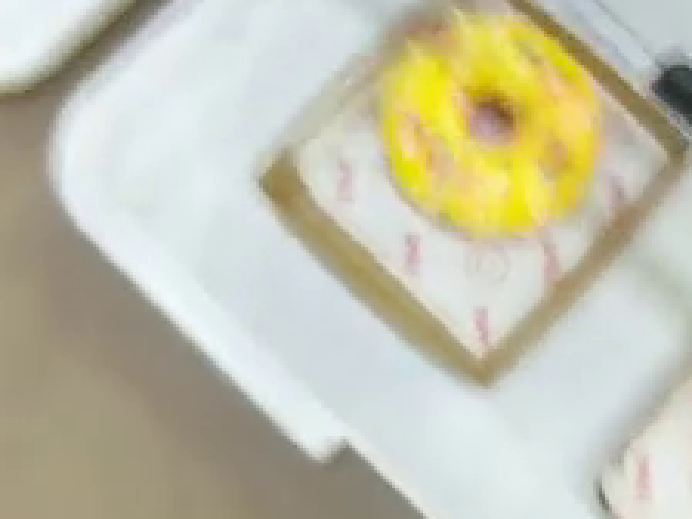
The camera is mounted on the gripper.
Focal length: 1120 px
the yellow donut width estimate (metres): 0.093
the yellow donut camera depth (metres): 0.468
